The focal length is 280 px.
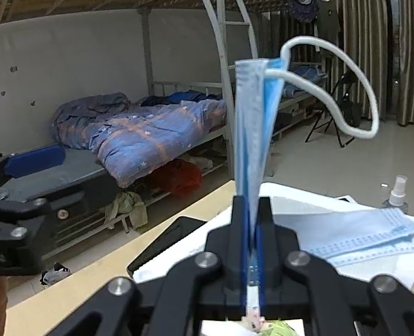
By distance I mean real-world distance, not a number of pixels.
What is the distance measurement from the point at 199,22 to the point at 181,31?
0.278m

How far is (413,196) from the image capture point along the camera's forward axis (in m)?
1.536

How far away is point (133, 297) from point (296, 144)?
2.749 metres

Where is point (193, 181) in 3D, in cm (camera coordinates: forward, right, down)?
(184.5, -9.2, 8.8)

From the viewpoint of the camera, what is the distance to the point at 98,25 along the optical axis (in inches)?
78.86

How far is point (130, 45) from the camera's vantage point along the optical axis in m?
2.272

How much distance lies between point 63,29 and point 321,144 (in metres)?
2.542

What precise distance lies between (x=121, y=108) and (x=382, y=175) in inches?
80.53

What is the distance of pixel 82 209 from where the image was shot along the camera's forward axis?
13.0 cm

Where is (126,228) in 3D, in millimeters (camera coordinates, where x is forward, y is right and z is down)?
(1651, -493, 375)

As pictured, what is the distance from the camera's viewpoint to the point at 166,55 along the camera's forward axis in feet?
8.389

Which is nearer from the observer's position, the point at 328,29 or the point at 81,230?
the point at 81,230

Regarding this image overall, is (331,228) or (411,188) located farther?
(411,188)

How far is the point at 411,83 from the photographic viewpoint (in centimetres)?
249.4

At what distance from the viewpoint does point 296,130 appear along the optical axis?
10.047 ft

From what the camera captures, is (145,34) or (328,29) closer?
(145,34)

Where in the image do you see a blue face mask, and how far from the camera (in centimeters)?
(252,131), 9.9 centimeters

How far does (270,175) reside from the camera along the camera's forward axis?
2.153 meters
